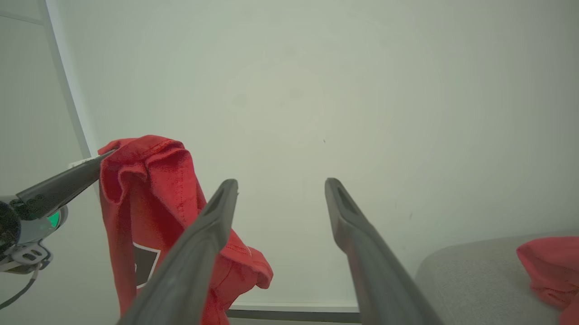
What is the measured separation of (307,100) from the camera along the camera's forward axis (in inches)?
23.61

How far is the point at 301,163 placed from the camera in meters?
0.64

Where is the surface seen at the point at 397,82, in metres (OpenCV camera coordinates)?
(0.267, -0.194, 0.528)

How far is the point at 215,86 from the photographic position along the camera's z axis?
26.53 inches

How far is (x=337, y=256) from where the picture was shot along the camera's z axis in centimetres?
65.4

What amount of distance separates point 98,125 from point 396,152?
109.3 cm

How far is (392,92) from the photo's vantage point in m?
0.54

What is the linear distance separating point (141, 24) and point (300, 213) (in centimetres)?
80.1

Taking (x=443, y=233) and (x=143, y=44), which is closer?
(x=443, y=233)

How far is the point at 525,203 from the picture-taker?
1.602ft

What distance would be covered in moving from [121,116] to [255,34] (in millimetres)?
609

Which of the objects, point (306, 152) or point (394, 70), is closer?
point (394, 70)

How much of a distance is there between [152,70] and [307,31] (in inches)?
21.10

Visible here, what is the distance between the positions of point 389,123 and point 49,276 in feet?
3.97

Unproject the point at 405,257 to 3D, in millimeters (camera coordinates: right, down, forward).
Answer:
(325, 264, 593)

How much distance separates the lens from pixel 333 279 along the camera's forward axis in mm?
672

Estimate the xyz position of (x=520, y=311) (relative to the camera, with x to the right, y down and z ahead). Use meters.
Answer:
(0.298, 0.192, 0.257)

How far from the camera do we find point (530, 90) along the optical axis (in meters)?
0.45

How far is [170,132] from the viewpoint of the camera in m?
0.75

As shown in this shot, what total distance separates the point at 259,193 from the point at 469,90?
609mm

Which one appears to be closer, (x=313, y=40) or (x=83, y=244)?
(x=313, y=40)
